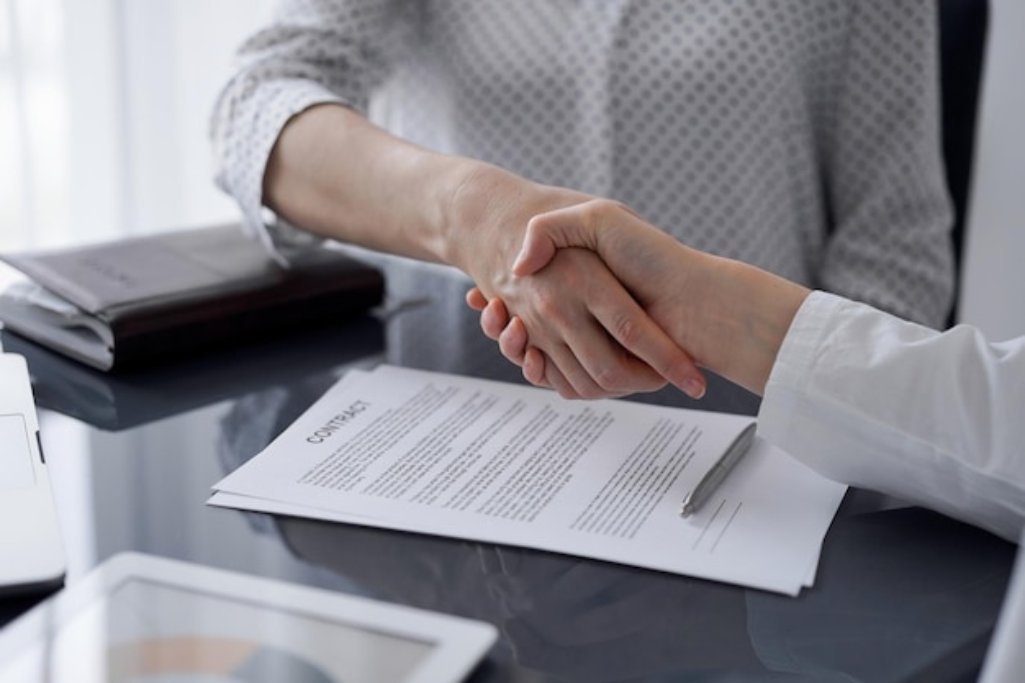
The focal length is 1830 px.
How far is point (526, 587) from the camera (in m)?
0.786
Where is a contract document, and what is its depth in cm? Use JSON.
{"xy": [542, 479], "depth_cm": 87.4}
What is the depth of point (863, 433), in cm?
85.3
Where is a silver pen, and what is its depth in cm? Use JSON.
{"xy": [717, 472], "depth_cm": 87.6}
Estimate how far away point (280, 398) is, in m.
0.980
